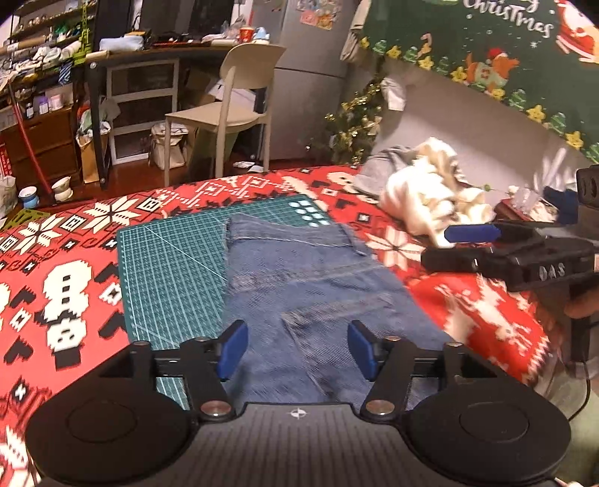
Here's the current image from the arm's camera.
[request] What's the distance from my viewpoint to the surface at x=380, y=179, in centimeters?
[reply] 49.4 centimeters.
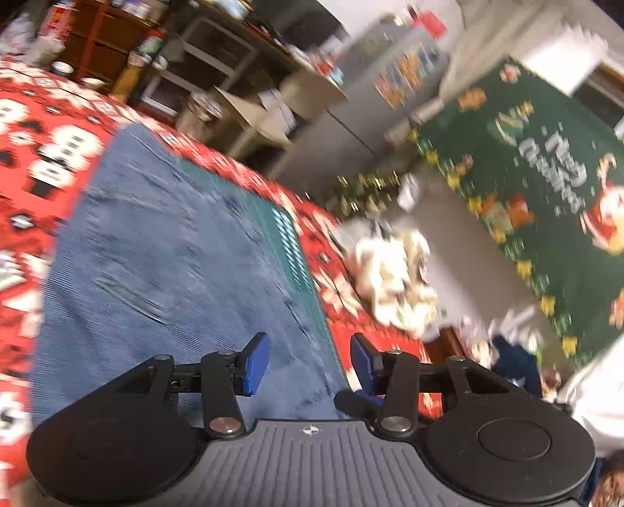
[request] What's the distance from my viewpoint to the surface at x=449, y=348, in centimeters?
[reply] 88.3 centimeters.
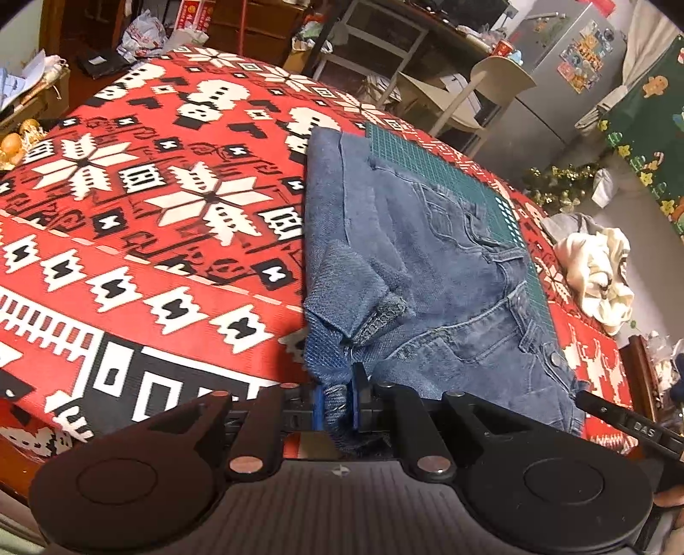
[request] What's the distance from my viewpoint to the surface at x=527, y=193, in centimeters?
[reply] 148.1 centimeters.
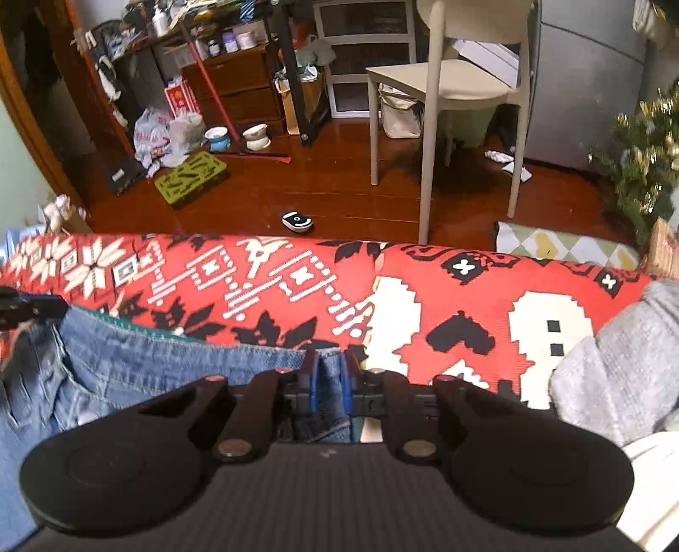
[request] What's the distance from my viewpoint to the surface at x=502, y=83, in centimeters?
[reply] 63.0 centimeters.
